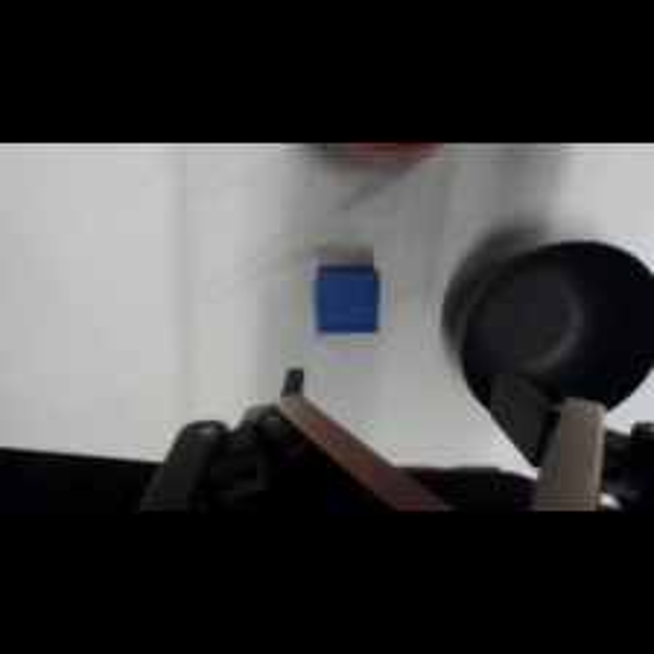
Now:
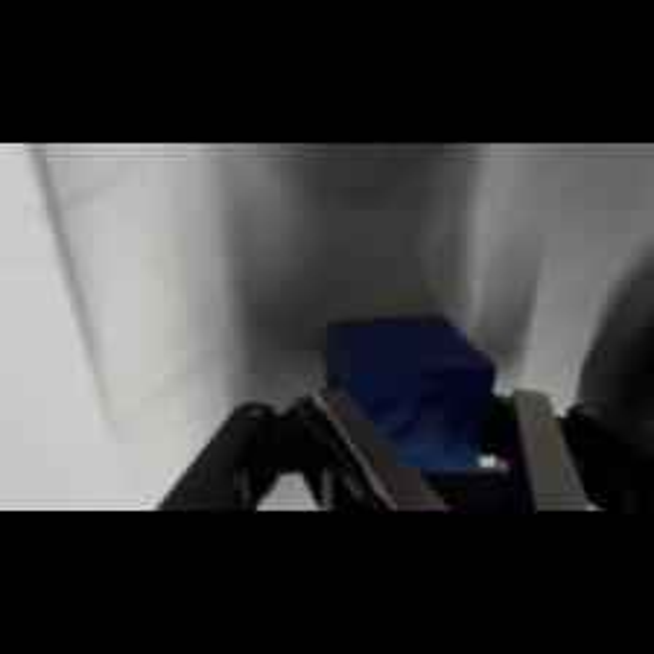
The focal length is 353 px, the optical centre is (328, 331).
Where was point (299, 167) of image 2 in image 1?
[318, 189]
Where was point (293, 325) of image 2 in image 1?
[306, 259]
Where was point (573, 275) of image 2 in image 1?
[434, 253]
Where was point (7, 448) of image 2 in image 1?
[155, 304]
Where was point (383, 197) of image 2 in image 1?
[353, 206]
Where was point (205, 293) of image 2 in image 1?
[268, 238]
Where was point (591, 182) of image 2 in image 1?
[441, 212]
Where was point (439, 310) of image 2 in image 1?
[373, 261]
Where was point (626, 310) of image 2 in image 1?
[459, 273]
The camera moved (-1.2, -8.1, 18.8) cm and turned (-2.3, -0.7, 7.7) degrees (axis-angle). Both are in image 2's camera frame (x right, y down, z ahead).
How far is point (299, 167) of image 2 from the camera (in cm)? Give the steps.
In image 1: (318, 189)
Lens distortion: small
Corrected for the turn = (318, 189) rotated by (2.3, 0.7, -7.7) degrees = (302, 175)
Parallax in y = 175 - 167 = 8 px, too small to triangulate
Depth ~ 14.1 cm
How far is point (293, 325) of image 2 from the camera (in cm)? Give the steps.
In image 1: (306, 259)
Lens distortion: small
Corrected for the turn = (306, 259) rotated by (2.3, 0.7, -7.7) degrees = (300, 248)
Parallax in y = 248 - 325 = -77 px
Pixels from centre = 248 - 331 = -83 px
Depth = (focal length * move down - pixels from centre * move ahead) / parallax = (353 * (-8.1) - (-83) * 18.8) / (-77) = (-2859.3 - (-1560.4)) / (-77) = -1298.9 / (-77) = 16.9 cm
